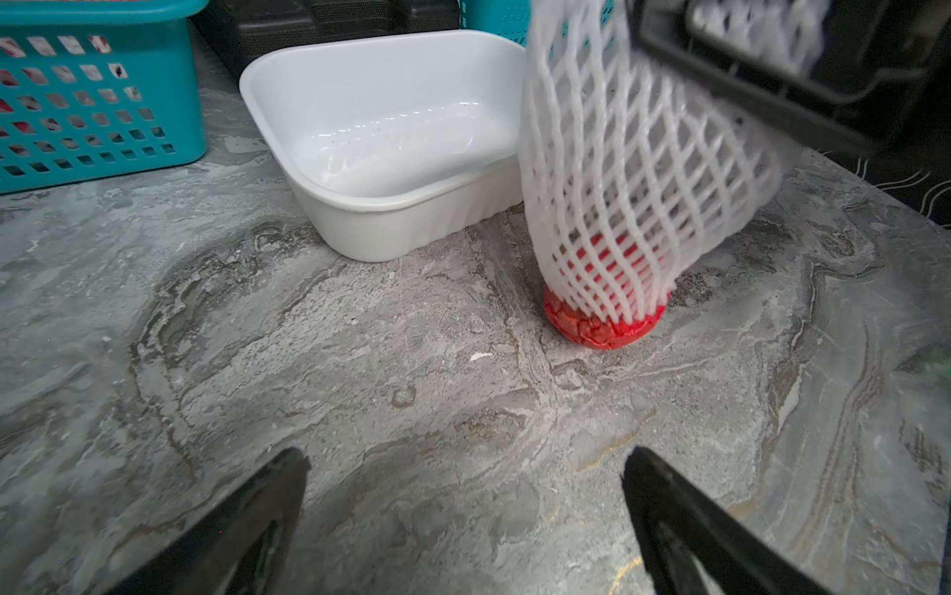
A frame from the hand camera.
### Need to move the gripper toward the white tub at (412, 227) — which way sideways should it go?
left

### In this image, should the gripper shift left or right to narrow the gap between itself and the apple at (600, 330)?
right

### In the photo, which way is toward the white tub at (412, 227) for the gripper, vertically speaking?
up

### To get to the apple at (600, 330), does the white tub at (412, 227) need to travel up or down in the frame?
down

